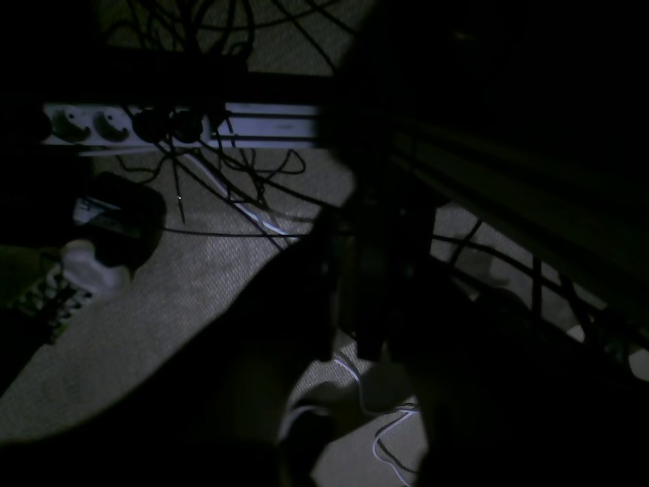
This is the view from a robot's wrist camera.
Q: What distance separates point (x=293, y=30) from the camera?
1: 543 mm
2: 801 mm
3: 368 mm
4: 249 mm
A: 1
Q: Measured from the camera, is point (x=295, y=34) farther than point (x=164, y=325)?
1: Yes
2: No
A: 2
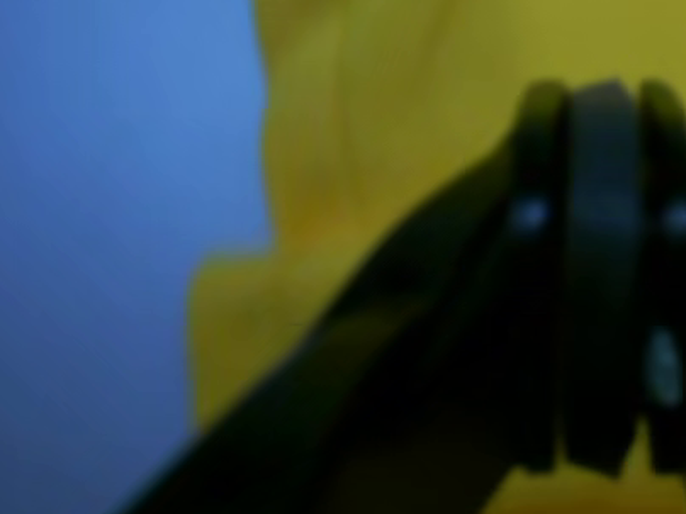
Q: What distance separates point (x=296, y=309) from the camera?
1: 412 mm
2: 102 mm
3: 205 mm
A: 3
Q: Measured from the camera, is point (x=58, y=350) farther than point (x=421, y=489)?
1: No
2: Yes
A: 2
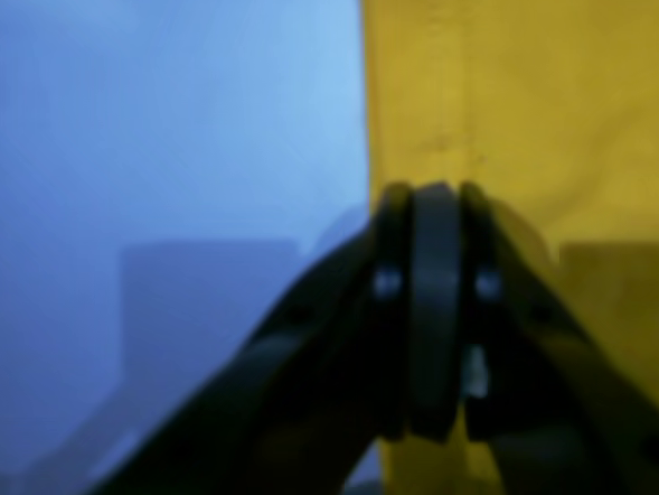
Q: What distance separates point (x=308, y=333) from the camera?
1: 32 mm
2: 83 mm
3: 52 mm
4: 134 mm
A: 2
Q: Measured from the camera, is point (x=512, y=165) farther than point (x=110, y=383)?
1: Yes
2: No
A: 2
